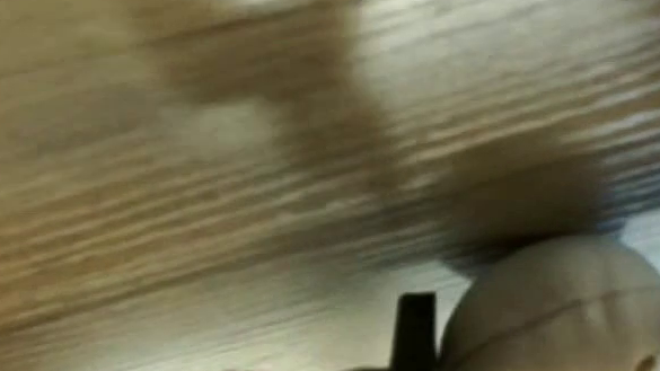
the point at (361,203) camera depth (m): 0.138
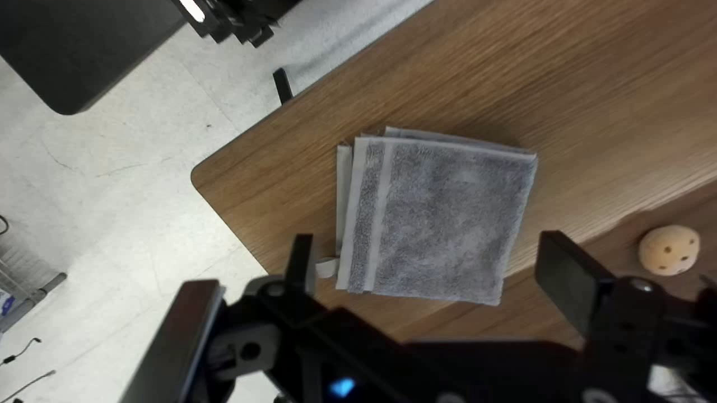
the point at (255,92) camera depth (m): 1.096
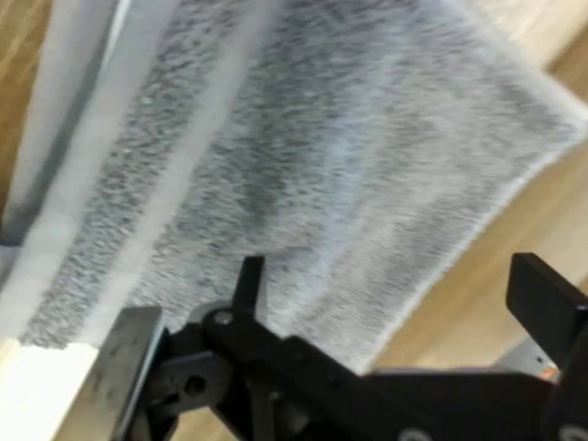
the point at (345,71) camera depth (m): 0.142
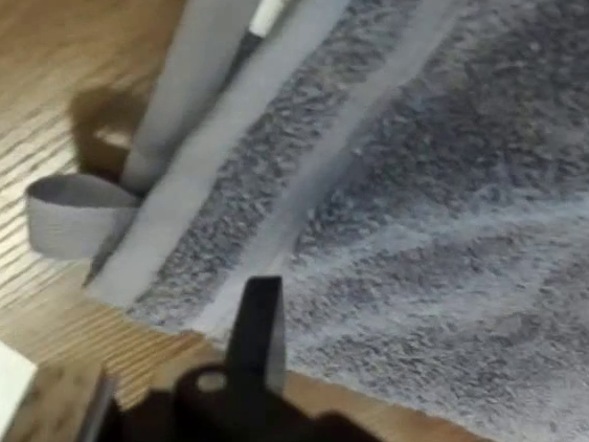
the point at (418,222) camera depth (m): 0.195
